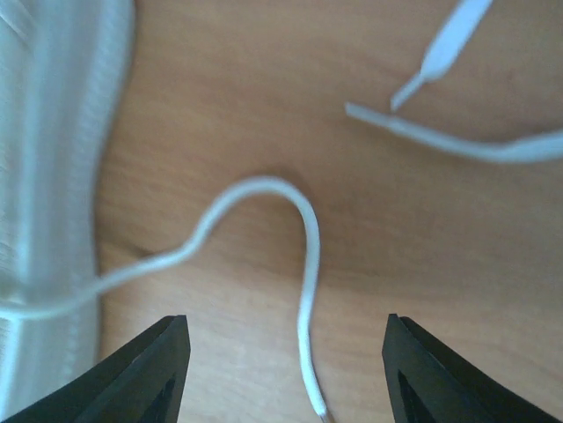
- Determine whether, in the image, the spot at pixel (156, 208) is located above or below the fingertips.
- above
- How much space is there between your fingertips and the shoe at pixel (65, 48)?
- 5.1 in
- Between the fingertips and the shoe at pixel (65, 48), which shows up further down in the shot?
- the fingertips
